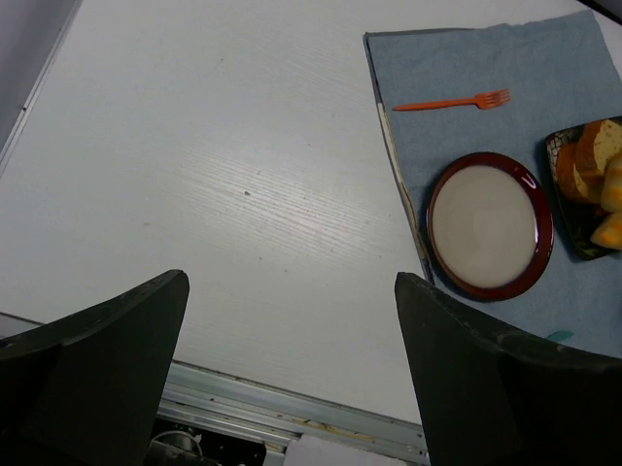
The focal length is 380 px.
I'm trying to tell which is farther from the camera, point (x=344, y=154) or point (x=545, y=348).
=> Point (x=344, y=154) is farther.
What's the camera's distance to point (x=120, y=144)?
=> That's 0.440 meters.
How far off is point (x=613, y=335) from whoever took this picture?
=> 0.566 meters or so.
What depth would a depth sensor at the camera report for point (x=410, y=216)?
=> 0.508 meters.
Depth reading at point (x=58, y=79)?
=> Around 0.432 meters.
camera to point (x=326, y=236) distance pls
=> Close to 0.484 meters.
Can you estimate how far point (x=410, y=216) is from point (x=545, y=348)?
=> ~0.445 meters
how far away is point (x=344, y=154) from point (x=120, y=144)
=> The distance is about 0.272 meters.
